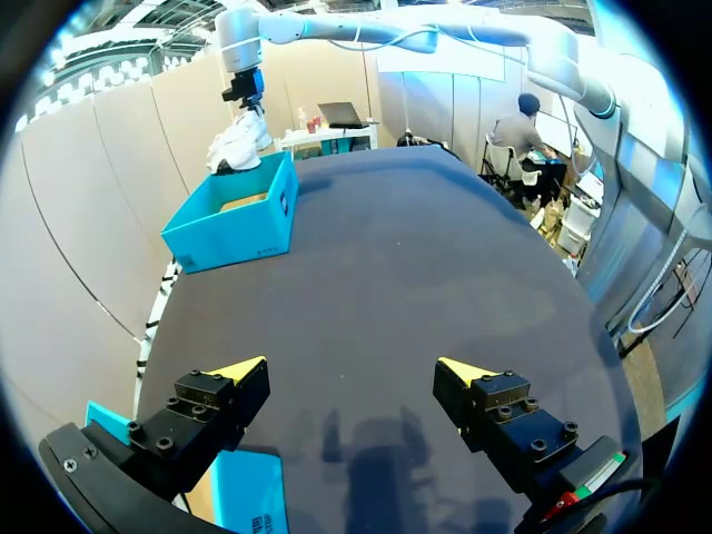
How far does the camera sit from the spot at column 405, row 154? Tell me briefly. 90.6 cm, roughly.
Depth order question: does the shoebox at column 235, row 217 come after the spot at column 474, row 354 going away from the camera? Yes.
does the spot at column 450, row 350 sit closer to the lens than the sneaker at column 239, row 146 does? Yes.
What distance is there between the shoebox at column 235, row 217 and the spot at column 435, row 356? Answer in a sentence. I'd say 44.5 cm.
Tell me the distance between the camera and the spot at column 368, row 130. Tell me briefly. Roughly 156.4 cm from the viewpoint.
